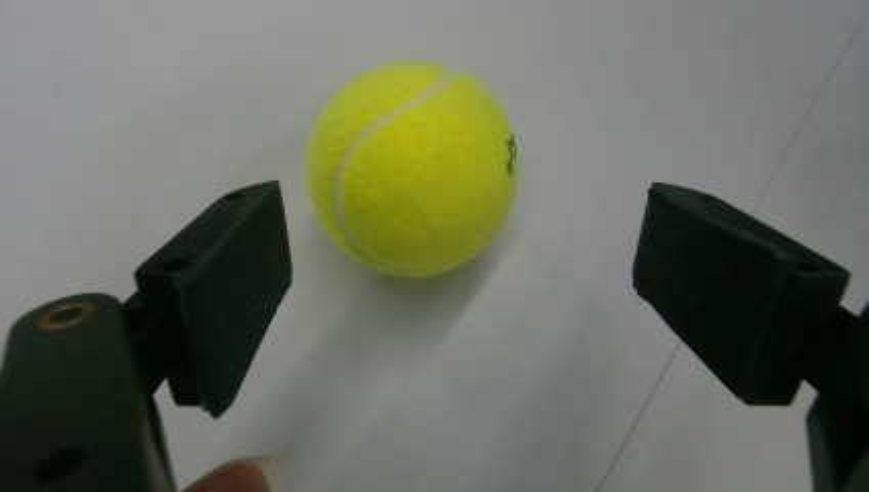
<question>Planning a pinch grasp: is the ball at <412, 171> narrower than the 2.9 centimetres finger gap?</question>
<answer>No.</answer>
